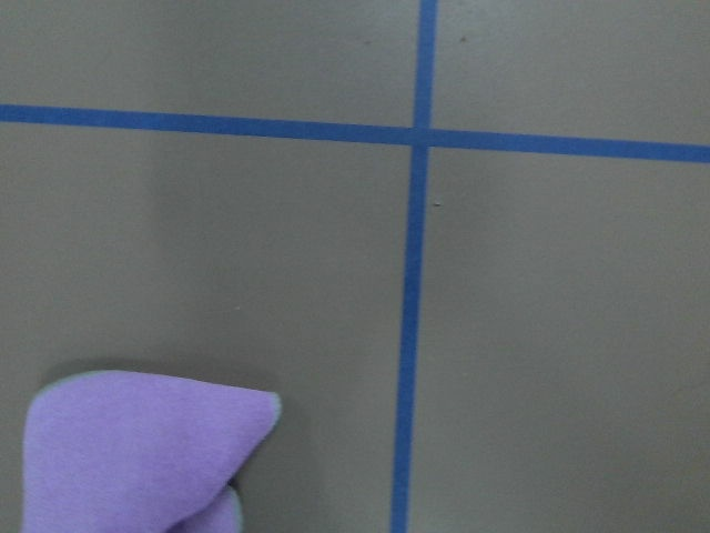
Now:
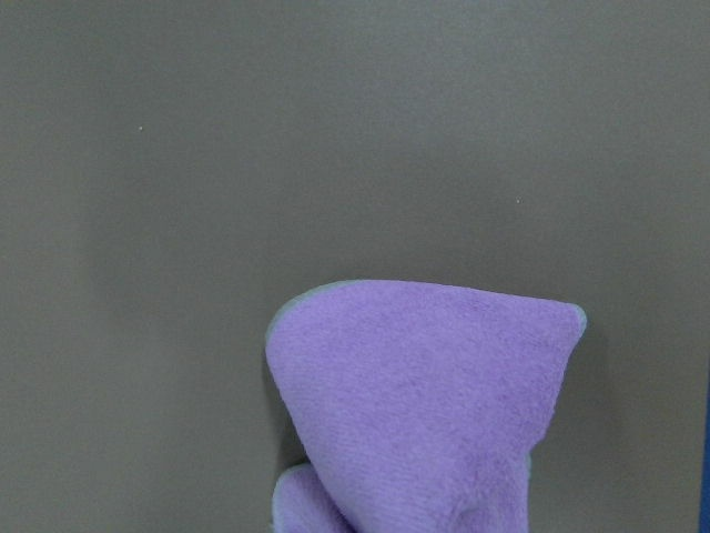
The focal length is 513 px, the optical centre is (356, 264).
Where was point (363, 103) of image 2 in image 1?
[105, 228]
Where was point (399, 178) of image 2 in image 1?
[134, 288]
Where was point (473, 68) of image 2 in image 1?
[193, 201]
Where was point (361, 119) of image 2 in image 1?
[103, 241]
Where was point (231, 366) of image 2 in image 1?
[2, 434]
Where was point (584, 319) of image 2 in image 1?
[278, 406]
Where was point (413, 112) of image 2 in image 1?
[144, 236]
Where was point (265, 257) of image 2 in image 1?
[28, 348]
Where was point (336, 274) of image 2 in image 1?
[84, 364]
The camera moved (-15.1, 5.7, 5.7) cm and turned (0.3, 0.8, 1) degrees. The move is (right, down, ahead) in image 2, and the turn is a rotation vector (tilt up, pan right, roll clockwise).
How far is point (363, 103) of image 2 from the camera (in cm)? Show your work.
In image 1: (105, 228)
Lens distortion: small
Without the rotation = (105, 228) rotated by (-0.3, -0.8, -1) degrees = (96, 235)
Parallax in x = 96 - 363 = -267 px
Pixels from centre = 96 - 356 = -260 px
Depth = (focal length × move right - pixels from centre × move ahead) / parallax = (513 × (-15.1) - (-260) × 5.7) / (-267) = (-7746.3 - (-1482)) / (-267) = -6264.3 / (-267) = 23.5 cm
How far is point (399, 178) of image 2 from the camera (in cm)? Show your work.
In image 1: (134, 288)
Lens distortion: small
Without the rotation = (134, 288) rotated by (-0.3, -0.8, -1) degrees = (126, 295)
Parallax in x = 126 - 399 = -273 px
Pixels from centre = 126 - 356 = -230 px
Depth = (focal length × move right - pixels from centre × move ahead) / parallax = (513 × (-15.1) - (-230) × 5.7) / (-273) = (-7746.3 - (-1311)) / (-273) = -6435.3 / (-273) = 23.6 cm
